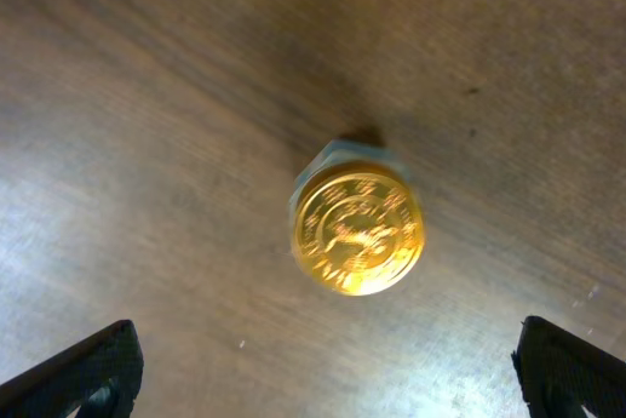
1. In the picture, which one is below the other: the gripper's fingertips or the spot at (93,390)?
the spot at (93,390)
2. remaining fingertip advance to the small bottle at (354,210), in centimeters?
2.6 cm
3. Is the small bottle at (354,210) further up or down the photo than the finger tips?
up
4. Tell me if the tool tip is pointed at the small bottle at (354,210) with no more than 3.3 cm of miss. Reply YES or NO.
YES
